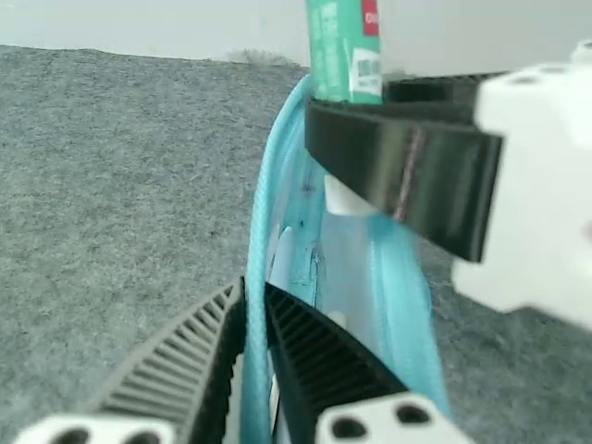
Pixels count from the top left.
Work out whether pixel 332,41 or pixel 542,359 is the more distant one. pixel 542,359
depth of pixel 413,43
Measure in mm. about 565 mm
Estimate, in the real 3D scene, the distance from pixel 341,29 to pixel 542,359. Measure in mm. about 304 mm
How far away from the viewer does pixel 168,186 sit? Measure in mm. about 404 mm
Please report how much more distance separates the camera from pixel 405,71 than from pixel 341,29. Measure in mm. about 477 mm
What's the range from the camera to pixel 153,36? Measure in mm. about 563 mm
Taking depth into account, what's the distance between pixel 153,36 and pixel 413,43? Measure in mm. about 349 mm
